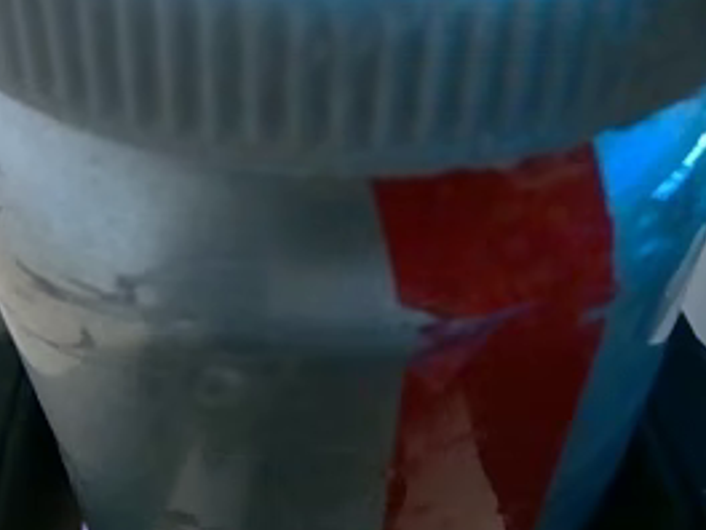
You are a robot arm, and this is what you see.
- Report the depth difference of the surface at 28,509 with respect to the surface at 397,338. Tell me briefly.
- 24 mm behind.
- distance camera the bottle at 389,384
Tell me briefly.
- It's about 65 mm away.
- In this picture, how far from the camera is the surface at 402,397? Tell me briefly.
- That's 66 mm.
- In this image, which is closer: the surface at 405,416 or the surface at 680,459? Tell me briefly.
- Looks like the surface at 405,416.
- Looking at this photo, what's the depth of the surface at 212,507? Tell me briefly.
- 75 mm or so.
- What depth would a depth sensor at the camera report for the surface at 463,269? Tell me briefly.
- 61 mm, roughly.
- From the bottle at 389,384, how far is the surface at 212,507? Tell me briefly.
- Roughly 19 mm.
